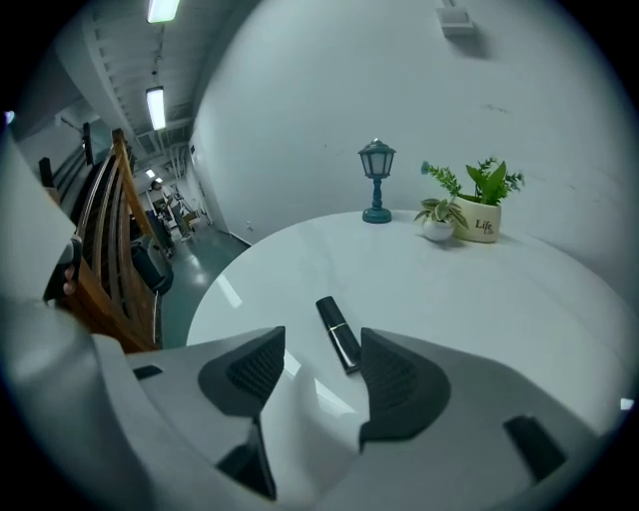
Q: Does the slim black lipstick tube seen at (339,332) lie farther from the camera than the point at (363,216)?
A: nope
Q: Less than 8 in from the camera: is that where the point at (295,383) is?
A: yep
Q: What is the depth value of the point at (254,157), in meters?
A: 0.937 m
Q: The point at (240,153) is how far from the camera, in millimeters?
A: 1049 mm
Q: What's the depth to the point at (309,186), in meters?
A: 0.731 m
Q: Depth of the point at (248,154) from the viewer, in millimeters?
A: 974 mm
